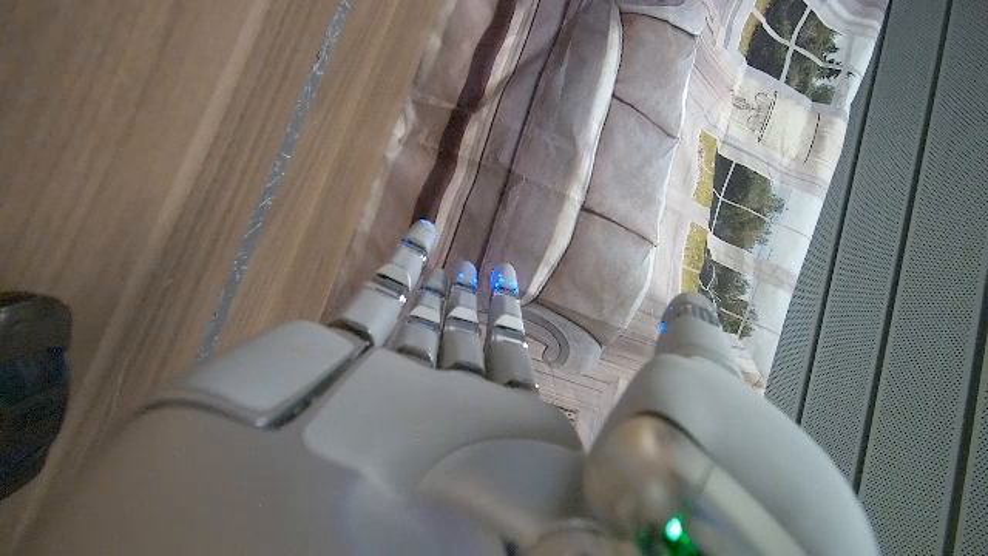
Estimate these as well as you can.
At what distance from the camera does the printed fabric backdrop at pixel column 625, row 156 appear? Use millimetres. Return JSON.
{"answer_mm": 559}
